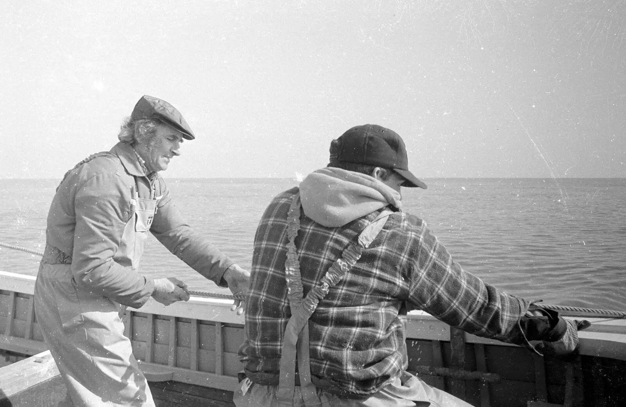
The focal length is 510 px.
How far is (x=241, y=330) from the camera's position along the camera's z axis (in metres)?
3.17

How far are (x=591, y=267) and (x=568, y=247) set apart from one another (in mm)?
3424

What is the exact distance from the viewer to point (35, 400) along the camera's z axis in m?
2.52

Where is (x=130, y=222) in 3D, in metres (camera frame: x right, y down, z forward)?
(-0.78, 0.08, 2.20)

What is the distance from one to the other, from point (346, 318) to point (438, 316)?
1.04 feet

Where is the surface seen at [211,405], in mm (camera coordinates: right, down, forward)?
(-610, 1210, 3070)

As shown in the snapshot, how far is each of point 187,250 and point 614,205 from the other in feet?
110

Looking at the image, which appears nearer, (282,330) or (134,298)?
(282,330)

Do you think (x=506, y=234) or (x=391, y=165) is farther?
(x=506, y=234)

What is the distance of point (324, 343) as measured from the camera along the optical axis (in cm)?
145

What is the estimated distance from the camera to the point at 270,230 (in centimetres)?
163

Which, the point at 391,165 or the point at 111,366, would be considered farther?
the point at 111,366

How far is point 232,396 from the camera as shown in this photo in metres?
3.08

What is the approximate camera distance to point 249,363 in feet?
5.21

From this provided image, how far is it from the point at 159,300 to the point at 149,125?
788 mm

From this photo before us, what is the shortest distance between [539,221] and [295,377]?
24707 mm

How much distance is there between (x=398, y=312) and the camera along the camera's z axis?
1564mm

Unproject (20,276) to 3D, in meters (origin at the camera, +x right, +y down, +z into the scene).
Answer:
(-2.35, 0.59, 4.11)

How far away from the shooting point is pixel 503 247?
1580 cm

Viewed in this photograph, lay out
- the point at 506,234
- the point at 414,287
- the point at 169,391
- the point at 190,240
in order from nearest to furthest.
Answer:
the point at 414,287 < the point at 190,240 < the point at 169,391 < the point at 506,234

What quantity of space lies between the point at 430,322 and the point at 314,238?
144 centimetres

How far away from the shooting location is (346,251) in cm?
147

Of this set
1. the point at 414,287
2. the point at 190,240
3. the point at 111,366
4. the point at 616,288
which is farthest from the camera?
the point at 616,288
